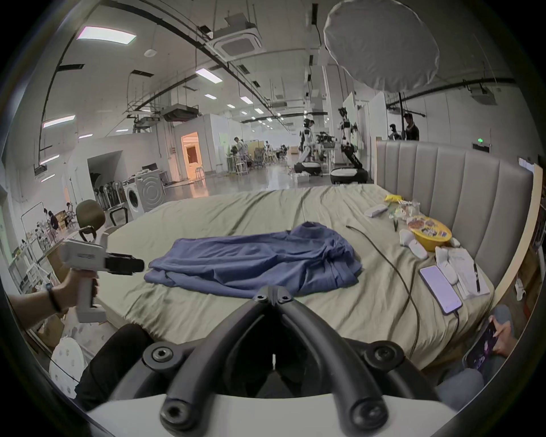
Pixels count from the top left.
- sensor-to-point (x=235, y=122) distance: 6.62 m
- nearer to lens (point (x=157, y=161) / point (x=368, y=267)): point (x=368, y=267)
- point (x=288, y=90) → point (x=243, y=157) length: 3.98 m
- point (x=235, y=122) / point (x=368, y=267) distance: 8.05 m
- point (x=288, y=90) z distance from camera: 5.94 m
